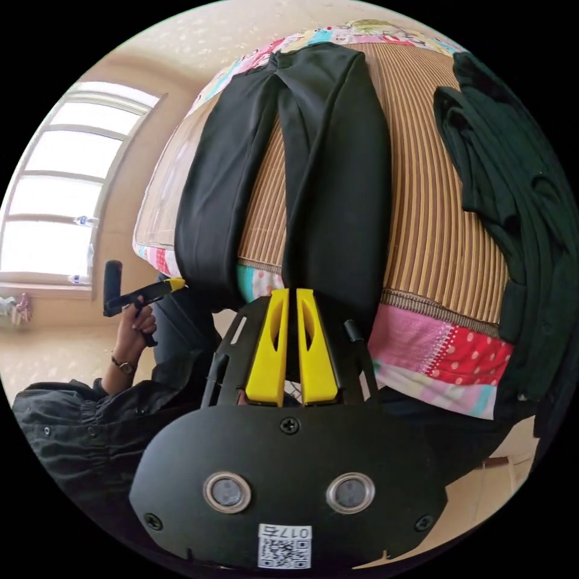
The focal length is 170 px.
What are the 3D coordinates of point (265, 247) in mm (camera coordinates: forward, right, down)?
(230, -35, -68)

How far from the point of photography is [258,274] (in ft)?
0.777

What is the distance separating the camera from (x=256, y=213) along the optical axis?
24.1 centimetres

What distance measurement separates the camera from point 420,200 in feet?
0.420

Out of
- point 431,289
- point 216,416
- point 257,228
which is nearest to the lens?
point 216,416

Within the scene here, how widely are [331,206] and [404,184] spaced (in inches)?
3.59

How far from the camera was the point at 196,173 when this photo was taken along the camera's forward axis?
32.6cm

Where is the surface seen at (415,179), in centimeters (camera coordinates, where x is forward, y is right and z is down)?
(12.8, 13.9, -12.8)

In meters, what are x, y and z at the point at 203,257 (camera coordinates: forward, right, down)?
(0.292, -0.165, -0.072)

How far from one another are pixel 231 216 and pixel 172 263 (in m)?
0.283

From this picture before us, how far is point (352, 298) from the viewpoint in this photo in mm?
157

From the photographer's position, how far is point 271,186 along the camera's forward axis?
0.230 m

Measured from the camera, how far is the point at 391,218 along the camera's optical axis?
14.5 centimetres

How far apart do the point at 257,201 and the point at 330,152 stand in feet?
0.433

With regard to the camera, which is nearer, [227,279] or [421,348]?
[421,348]

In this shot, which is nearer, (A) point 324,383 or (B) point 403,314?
(A) point 324,383

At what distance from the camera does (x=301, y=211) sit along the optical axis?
17.2 cm

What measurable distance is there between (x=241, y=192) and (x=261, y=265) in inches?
5.27

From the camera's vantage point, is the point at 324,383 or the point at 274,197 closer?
the point at 324,383

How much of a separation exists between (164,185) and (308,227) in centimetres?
81.1

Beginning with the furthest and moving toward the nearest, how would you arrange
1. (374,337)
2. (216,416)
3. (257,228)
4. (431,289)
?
(257,228) → (374,337) → (431,289) → (216,416)

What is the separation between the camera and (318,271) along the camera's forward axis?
0.173 metres

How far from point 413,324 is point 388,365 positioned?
67 mm
